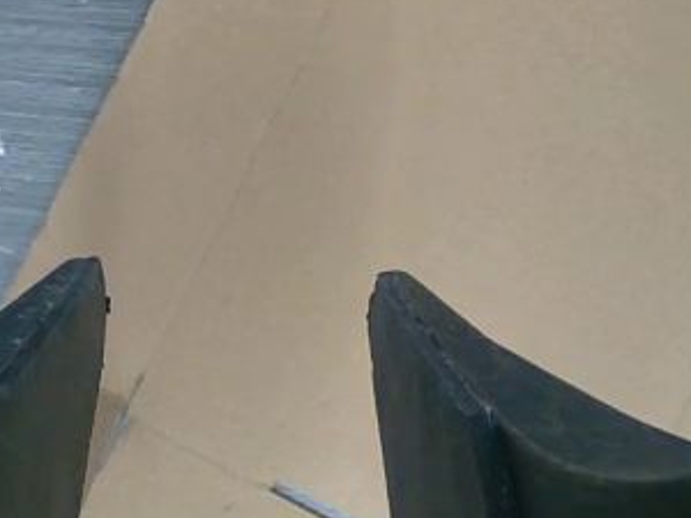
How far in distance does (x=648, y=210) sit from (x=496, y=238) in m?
0.06

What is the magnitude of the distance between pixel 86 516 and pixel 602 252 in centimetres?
21.4

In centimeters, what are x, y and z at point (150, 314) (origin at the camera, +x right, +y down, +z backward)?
(-7.3, 2.1, -33.6)

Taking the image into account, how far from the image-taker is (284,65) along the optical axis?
0.33 metres

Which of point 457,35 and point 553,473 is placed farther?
point 457,35

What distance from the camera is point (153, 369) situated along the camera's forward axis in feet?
1.10

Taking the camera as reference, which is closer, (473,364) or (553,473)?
(553,473)

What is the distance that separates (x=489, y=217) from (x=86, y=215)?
0.492 feet

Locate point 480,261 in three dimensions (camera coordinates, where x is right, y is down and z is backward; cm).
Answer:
(4.8, 0.0, -34.0)

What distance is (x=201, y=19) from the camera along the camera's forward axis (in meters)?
0.33

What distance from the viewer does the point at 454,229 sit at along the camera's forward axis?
13.34 inches

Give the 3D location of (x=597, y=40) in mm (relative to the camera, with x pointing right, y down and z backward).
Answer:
(92, -81, -338)

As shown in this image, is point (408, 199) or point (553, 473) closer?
point (553, 473)

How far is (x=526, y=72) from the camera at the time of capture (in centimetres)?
33.8

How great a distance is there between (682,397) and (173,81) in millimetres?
218

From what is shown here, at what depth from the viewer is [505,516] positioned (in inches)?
2.97

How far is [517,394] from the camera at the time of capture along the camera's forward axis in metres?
0.10

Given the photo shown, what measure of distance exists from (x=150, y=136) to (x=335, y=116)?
0.07m

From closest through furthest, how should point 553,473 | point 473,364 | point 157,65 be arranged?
point 553,473, point 473,364, point 157,65

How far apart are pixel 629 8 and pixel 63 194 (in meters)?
0.22

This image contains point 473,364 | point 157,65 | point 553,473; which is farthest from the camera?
point 157,65

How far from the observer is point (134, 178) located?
333 mm

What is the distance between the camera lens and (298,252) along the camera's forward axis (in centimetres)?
33.7
